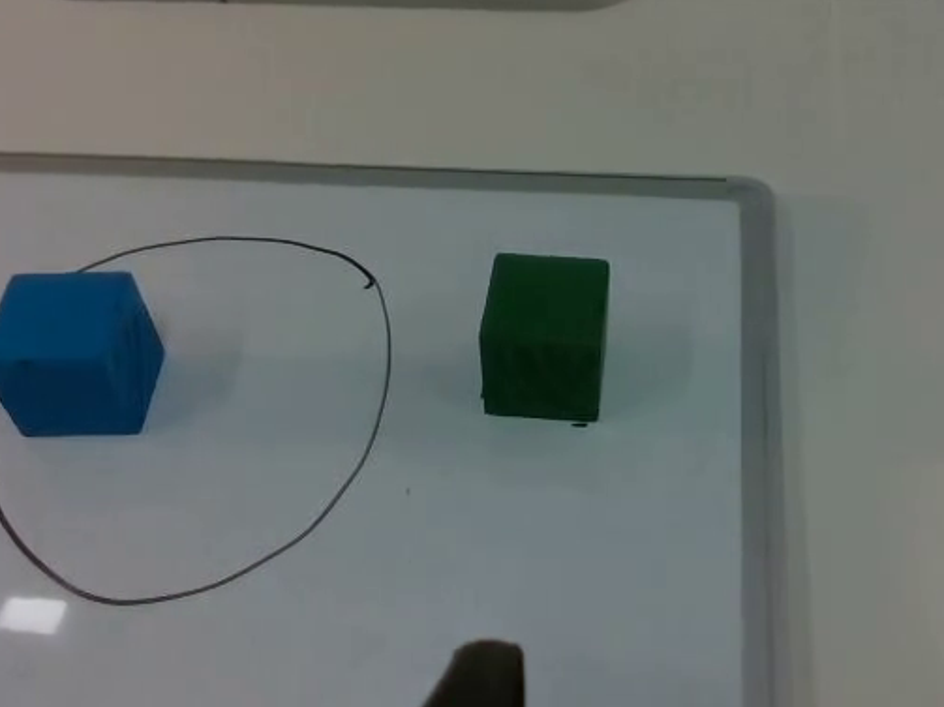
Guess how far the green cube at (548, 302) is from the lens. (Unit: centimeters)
46.1 cm
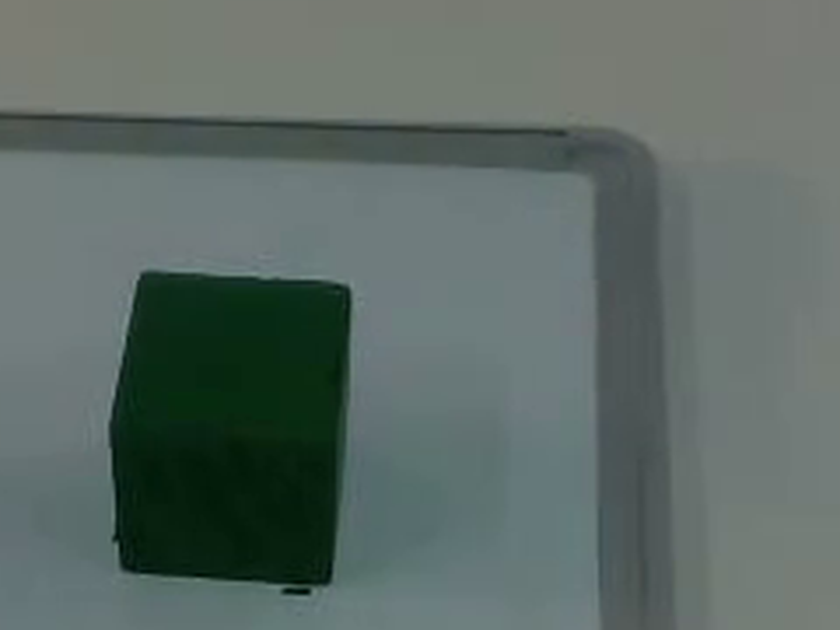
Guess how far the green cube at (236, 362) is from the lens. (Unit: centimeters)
46.2 cm
